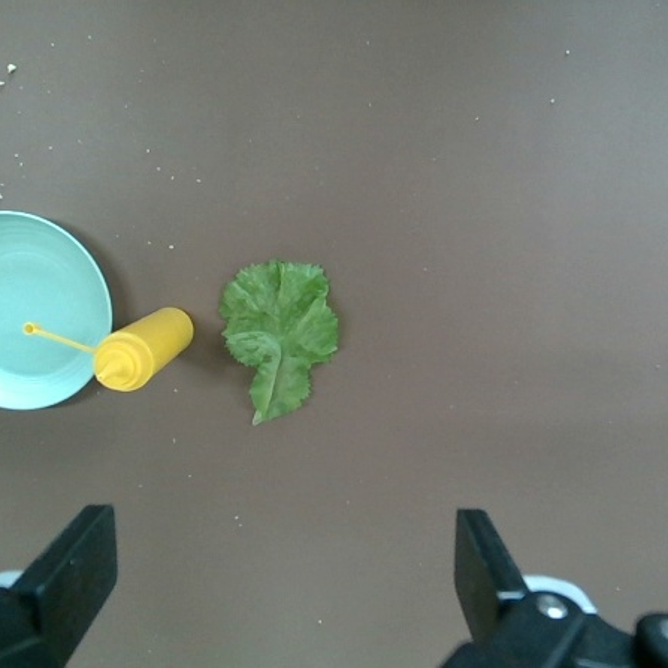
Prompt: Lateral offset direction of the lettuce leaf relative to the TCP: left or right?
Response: left

